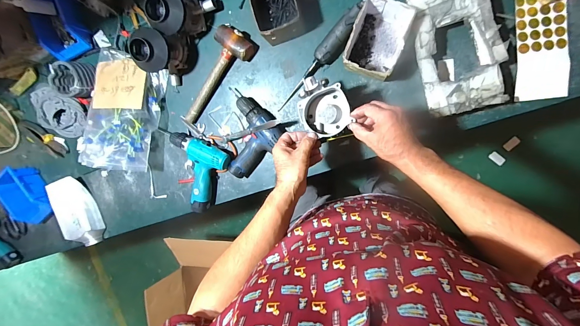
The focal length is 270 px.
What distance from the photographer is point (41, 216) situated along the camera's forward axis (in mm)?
940

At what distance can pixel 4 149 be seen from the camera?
94.2 cm

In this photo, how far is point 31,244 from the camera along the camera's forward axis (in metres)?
0.961

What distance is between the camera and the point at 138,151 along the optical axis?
31.39 inches

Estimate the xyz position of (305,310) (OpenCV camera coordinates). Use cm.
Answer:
(1.4, 13.1, 24.0)

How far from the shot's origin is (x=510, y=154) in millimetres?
1258

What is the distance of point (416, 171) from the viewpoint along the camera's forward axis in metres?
0.436

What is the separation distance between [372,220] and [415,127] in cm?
101.5

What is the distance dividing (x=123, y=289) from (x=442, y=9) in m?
2.186

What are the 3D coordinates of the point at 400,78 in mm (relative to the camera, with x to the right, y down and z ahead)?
(264, -203, 649)

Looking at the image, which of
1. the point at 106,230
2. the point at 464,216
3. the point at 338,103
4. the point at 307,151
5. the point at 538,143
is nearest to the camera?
the point at 464,216

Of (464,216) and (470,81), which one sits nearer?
(464,216)

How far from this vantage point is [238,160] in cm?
74.3

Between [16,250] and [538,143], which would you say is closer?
[16,250]

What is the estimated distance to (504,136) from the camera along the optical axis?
1.240m

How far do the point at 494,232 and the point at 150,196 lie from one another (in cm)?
86.5

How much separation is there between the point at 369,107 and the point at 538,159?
1.262 m

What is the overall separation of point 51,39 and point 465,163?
1.672 m

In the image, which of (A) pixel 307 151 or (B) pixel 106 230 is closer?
(A) pixel 307 151

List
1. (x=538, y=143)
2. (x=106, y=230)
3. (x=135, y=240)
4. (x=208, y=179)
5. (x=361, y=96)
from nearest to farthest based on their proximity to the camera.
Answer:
(x=361, y=96), (x=208, y=179), (x=106, y=230), (x=538, y=143), (x=135, y=240)

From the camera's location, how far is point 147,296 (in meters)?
1.147

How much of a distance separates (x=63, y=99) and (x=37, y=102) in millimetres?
86

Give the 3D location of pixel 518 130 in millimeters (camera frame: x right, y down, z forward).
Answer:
(1034, -146, 1225)
